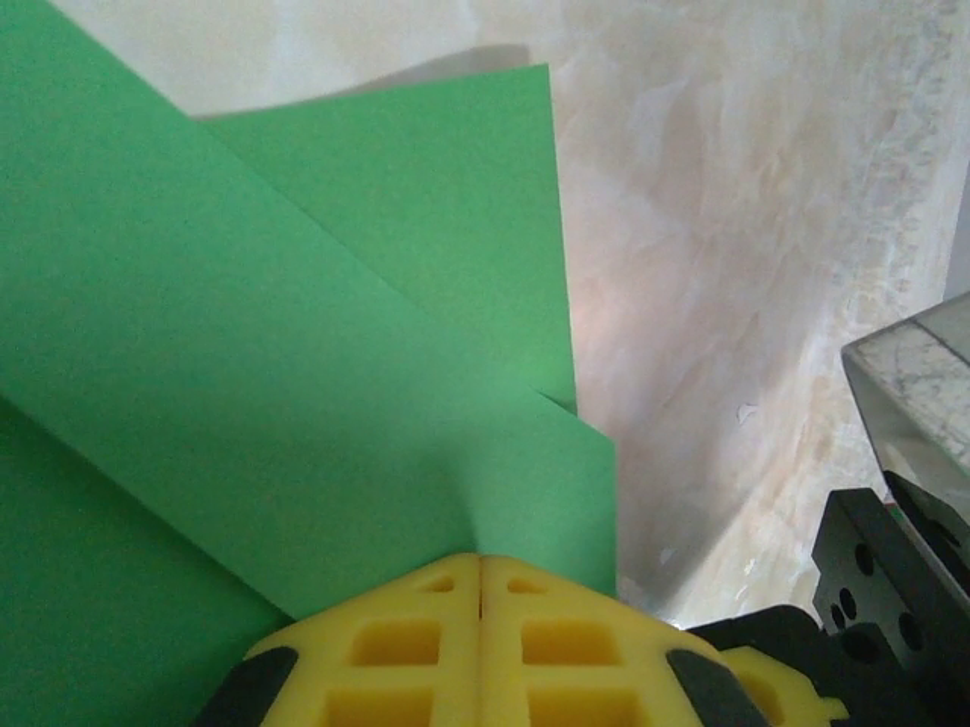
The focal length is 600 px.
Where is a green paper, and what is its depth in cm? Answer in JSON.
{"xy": [314, 430], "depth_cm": 6.7}
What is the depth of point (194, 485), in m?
0.058
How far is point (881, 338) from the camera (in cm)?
7.9
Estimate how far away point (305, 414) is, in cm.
6.6
